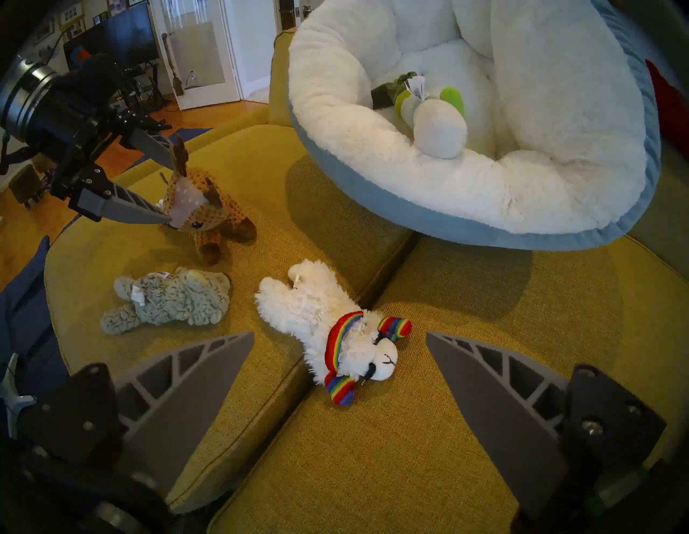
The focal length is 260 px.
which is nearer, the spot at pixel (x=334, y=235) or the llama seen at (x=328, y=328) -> The llama seen at (x=328, y=328)
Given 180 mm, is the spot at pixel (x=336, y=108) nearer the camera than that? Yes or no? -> No
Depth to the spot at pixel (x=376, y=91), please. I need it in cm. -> ~39.2 cm
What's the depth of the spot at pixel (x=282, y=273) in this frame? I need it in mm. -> ~323 mm
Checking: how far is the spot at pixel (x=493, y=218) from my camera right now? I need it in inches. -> ~9.1 in
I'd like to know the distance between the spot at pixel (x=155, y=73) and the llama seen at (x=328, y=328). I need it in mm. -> ~4393 mm
